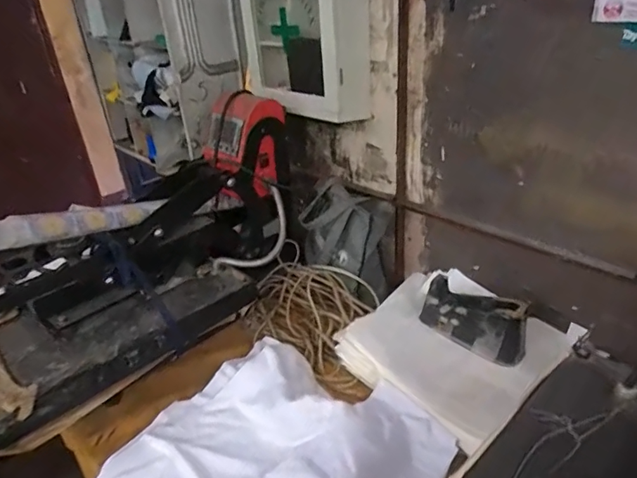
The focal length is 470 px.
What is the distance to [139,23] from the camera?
1222mm

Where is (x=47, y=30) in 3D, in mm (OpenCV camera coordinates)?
(-1290, -993, 2239)

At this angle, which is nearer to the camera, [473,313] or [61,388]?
[61,388]

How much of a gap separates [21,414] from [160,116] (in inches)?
31.40

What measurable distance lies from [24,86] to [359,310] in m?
1.77

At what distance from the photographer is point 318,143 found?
128.4cm

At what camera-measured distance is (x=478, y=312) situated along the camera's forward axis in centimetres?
89.7

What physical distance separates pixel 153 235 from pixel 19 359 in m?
0.32

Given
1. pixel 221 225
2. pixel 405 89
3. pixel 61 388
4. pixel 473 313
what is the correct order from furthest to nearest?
pixel 221 225 → pixel 405 89 → pixel 473 313 → pixel 61 388

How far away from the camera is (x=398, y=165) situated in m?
1.09

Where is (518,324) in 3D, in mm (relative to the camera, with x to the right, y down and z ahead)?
(372, 160, 873)

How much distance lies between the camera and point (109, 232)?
0.90 m

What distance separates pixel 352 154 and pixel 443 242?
1.042ft

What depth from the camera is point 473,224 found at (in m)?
1.04

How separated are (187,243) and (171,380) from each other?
29.2cm

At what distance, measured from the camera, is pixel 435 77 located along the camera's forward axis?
0.95 meters

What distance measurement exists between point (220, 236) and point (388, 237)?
1.439 ft

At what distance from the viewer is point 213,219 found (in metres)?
1.09

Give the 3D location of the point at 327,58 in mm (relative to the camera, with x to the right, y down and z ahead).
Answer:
(19, -379, 987)

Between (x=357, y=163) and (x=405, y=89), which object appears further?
(x=357, y=163)

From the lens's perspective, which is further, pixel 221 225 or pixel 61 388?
pixel 221 225

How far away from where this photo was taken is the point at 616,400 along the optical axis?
1.688 ft

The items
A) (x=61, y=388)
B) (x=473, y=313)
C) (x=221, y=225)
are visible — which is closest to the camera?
(x=61, y=388)
